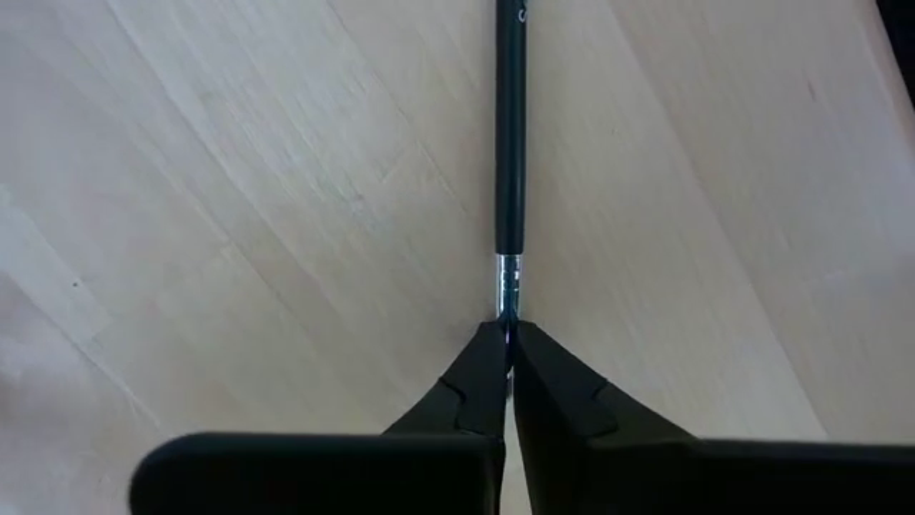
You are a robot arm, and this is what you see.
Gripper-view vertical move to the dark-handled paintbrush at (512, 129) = up
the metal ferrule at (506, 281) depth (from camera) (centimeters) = 10
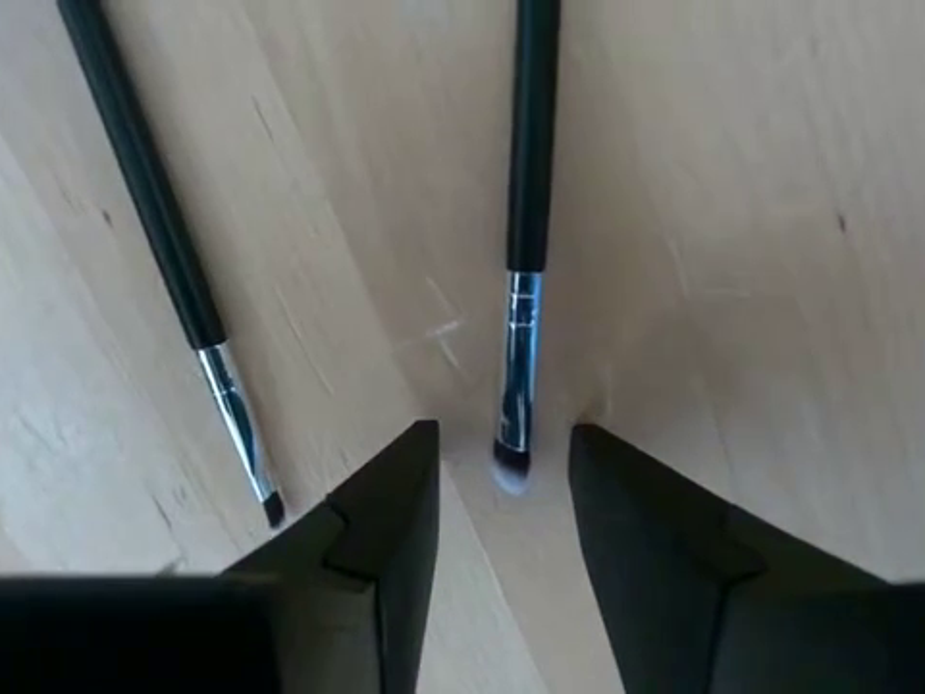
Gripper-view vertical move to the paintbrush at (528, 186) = up
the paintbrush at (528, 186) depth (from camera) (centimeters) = 8
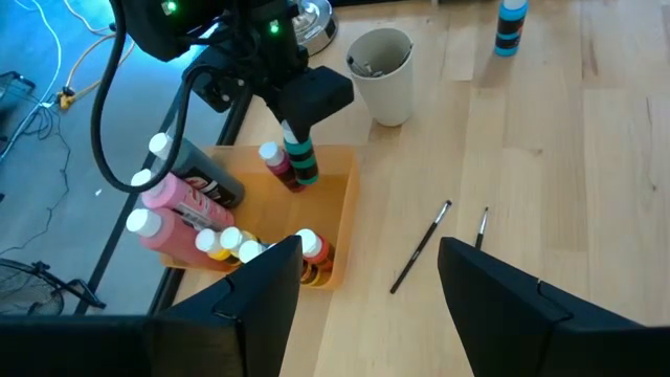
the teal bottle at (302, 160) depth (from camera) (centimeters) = 42
